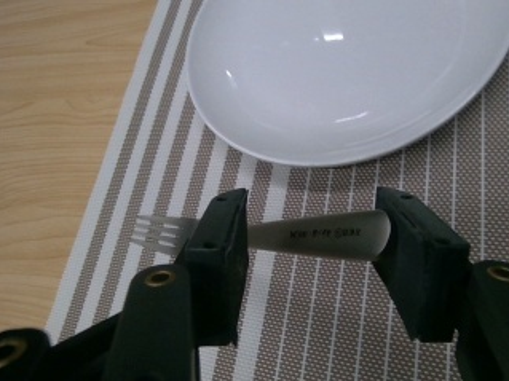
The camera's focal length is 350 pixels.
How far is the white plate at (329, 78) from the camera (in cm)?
20.5
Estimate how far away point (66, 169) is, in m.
0.270
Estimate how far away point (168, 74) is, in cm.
26.8
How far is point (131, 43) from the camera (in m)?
0.295
